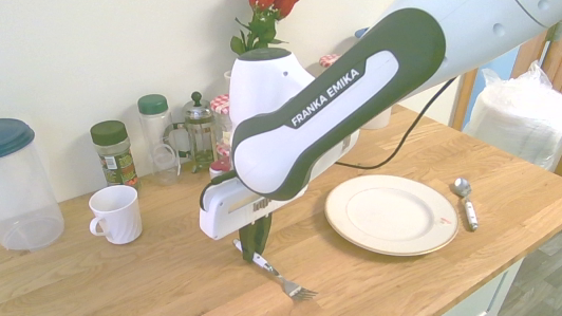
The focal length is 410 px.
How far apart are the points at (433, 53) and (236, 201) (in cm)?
34.4
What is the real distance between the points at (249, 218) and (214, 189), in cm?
8.7
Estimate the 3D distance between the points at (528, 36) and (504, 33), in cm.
2.7
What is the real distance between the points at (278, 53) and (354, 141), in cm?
14.4
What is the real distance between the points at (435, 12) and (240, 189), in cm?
34.3
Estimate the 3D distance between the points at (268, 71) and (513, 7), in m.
0.265
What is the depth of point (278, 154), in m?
0.423
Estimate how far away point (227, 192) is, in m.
0.578
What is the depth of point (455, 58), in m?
0.337
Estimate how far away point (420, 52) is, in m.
0.328
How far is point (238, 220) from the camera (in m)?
0.619
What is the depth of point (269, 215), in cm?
68.2
